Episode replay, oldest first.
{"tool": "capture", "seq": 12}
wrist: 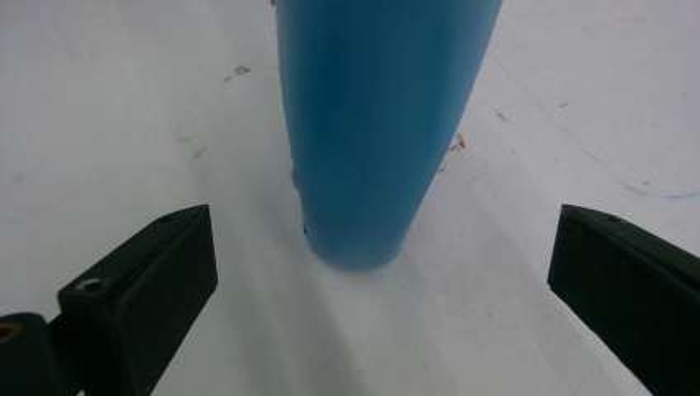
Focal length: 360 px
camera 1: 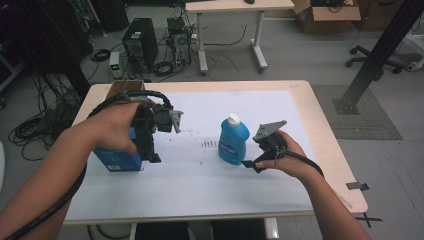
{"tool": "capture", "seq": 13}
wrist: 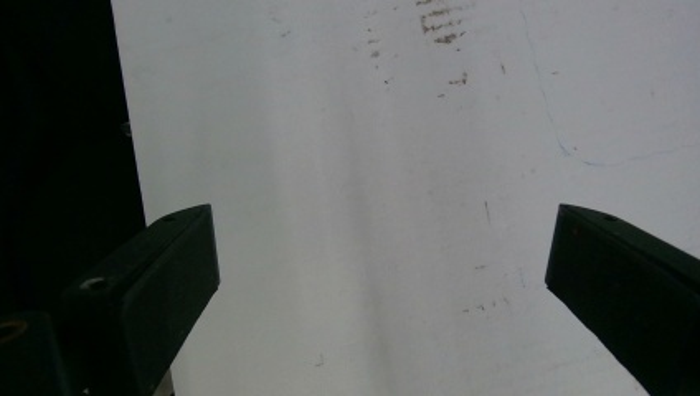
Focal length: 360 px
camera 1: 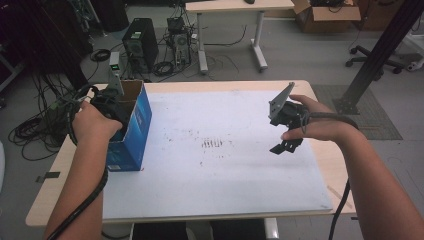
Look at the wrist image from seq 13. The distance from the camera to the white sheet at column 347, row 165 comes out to 255 mm.
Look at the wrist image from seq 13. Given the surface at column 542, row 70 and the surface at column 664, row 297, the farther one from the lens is the surface at column 542, row 70.
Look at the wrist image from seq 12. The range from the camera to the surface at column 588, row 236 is 83 mm.
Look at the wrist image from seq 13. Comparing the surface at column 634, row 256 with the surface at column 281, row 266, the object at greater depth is the surface at column 281, row 266.
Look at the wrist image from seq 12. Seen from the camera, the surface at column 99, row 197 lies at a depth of 172 mm.
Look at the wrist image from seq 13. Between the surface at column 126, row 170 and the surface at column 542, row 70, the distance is 409 mm.
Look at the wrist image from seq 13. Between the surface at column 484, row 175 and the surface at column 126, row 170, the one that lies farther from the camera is the surface at column 126, row 170.
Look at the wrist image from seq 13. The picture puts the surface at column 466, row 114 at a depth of 259 mm.
